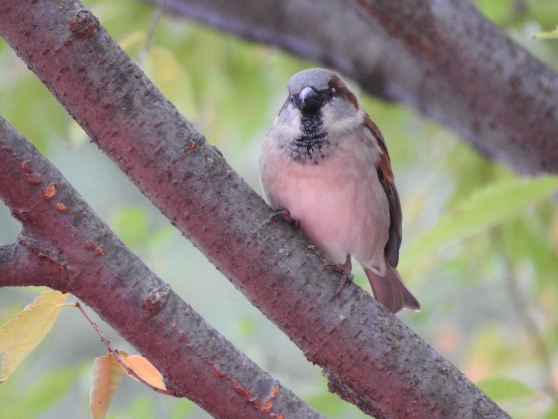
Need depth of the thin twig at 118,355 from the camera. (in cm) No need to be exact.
about 44 cm
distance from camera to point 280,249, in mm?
about 472 mm
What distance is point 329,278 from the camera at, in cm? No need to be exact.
about 48 cm
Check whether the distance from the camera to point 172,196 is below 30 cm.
no
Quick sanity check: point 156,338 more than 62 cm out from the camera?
no
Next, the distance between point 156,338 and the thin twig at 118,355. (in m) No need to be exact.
about 0.02 m
